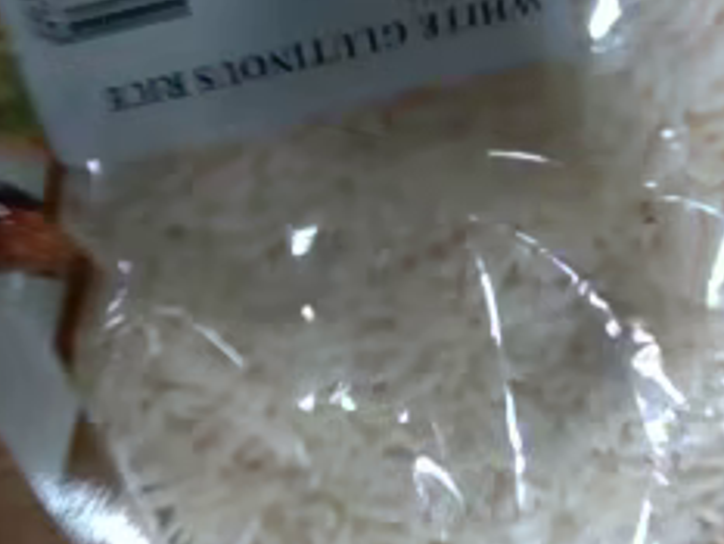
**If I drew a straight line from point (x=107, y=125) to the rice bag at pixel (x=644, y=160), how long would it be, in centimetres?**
Straight line: 5.2 centimetres.

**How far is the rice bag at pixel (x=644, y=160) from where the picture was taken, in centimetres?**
9.9 centimetres or so.

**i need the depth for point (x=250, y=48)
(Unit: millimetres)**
I'd estimate 89 millimetres.

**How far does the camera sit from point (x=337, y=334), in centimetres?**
Estimated at 10.7 centimetres.

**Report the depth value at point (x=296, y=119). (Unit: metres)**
Its depth is about 0.093 metres.

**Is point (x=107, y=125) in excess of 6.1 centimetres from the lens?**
yes

